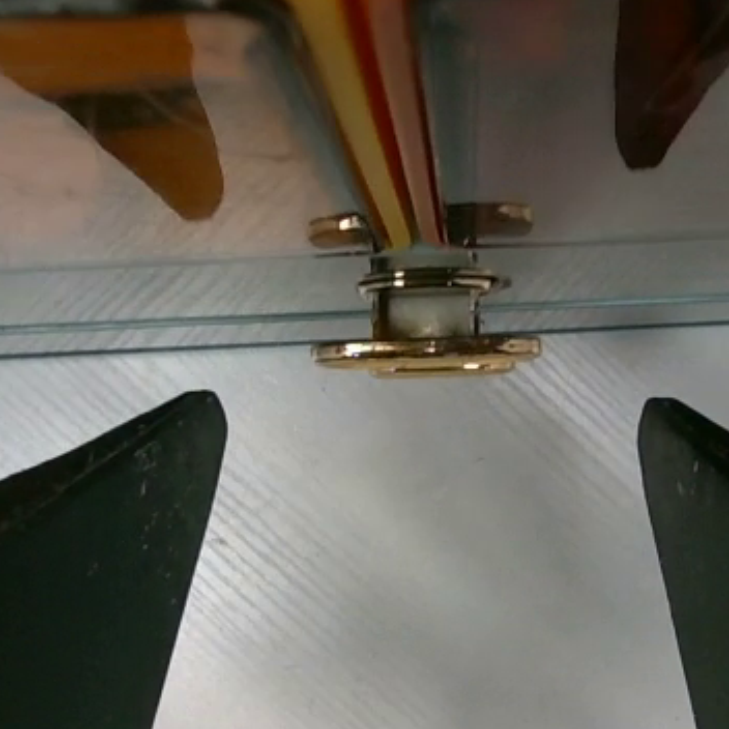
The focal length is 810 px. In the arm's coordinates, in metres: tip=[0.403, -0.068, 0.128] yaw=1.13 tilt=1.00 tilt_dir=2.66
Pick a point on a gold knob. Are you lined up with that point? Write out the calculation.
Gold knob: pixel (423, 355)
Where the gripper would land, going straight down: (424, 416)
Error right in the image ~ -0.001 m
Error up in the image ~ 0.009 m
Image right, in the arm's axes = (cos(yaw), sin(yaw)) = (cos(1.13), sin(1.13)) = (0.427, 0.904)
Image up, in the arm's axes = (-sin(yaw), cos(yaw)) = (-0.904, 0.427)
Move = error right * image right + error up * image up = -0.001 * (0.427, 0.904) + 0.009 * (-0.904, 0.427) = (-0.009, 0.003) m
New position = tip + move = (0.403, -0.068) + (-0.009, 0.003) = (0.394, -0.065) m
Length of the move = sqrt((-0.009)**2 + 0.003**2) = 0.009 m
Lined up (within 0.02 m)? 0.009 < 0.02, so yes
